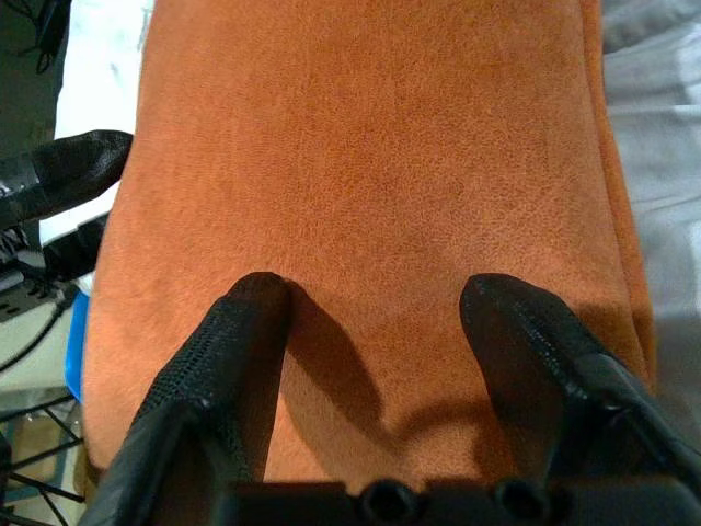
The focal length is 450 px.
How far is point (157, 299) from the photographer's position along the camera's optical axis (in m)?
0.129

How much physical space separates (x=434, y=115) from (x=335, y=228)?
0.035m

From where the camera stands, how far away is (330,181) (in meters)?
0.110

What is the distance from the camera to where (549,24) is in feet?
0.348

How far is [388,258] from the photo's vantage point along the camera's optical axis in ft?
0.346

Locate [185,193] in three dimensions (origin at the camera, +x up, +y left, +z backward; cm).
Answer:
(1.9, 4.9, -12.9)

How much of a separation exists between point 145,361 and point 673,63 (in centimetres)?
16.9

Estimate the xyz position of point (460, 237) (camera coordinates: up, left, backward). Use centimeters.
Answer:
(0.5, -2.5, -10.2)

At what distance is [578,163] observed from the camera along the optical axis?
99 millimetres

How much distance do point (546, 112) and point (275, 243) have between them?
0.071m

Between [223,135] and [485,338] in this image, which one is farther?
[223,135]

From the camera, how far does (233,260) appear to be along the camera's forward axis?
0.386ft

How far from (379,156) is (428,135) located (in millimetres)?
12

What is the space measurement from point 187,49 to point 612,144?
125mm

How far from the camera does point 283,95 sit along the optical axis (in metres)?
0.117

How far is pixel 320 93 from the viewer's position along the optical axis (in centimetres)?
11.3

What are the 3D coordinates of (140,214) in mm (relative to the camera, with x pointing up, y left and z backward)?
(14, 66, -139)

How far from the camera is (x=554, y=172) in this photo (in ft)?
0.321
